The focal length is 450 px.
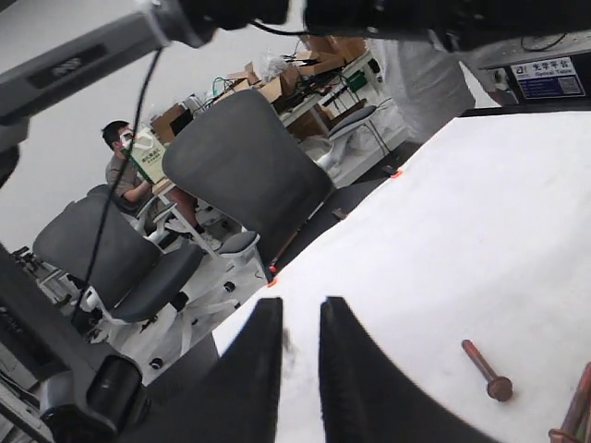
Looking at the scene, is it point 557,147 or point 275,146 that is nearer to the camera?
point 557,147

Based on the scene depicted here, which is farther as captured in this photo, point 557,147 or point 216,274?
point 216,274

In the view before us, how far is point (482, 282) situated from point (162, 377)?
0.53 meters

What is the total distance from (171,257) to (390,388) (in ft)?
8.46

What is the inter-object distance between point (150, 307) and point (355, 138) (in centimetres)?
141.6

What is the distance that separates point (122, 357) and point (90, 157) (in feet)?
11.06

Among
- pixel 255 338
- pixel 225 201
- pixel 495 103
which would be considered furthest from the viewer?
pixel 225 201

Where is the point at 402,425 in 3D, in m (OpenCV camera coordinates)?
(0.015, 0.033, 0.068)

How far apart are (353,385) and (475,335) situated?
0.39 metres

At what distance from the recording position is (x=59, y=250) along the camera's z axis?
7.993ft

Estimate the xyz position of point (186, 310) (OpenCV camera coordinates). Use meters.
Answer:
(-0.643, 0.617, 2.566)

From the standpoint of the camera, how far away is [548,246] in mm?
455

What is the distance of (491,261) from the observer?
48.8 centimetres

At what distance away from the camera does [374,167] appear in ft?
8.04

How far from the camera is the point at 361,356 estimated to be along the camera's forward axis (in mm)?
90

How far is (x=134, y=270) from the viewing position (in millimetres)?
2488

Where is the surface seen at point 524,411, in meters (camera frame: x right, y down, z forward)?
(0.167, 0.156, 0.340)

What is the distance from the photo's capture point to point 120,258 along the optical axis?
2456 millimetres

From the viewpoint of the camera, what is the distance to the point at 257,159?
158.2 cm

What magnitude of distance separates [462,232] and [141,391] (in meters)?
0.41

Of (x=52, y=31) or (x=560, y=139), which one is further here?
(x=52, y=31)

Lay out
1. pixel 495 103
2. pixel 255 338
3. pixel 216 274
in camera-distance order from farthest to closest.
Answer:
pixel 216 274
pixel 495 103
pixel 255 338

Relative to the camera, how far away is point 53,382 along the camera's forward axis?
0.45 meters
